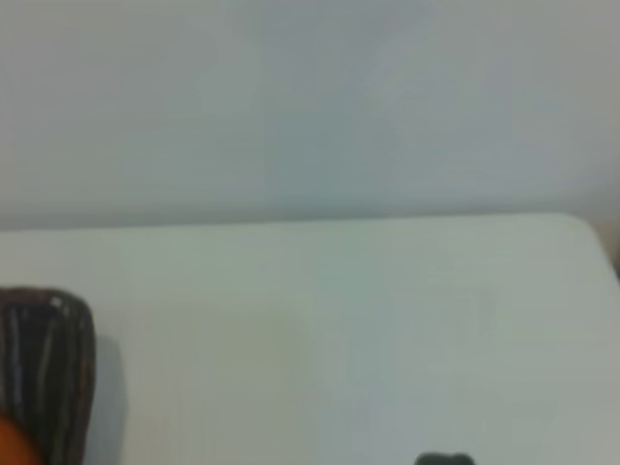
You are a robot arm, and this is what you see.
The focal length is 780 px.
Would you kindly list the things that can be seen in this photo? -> A pale tabletop, a pale wall, a dark ribbed container, something orange, and a small dark object at the bottom edge
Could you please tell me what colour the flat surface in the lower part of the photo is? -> White or off-white
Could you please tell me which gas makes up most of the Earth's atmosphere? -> Nitrogen
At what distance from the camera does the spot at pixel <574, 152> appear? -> 27.0 inches
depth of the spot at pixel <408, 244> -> 27.5 inches
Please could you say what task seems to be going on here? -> No clear task can be made out, as the view is mostly an empty stretch of surface with objects only at its edges.
